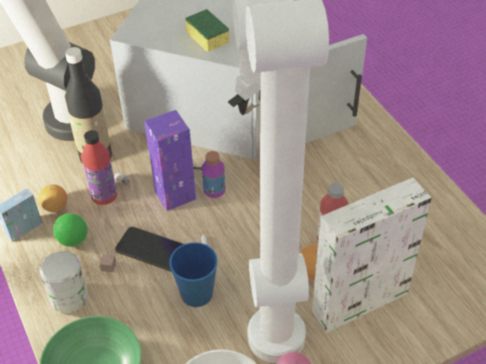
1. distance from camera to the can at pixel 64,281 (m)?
about 1.46 m
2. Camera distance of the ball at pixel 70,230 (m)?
about 1.60 m
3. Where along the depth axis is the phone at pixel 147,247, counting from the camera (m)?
about 1.63 m
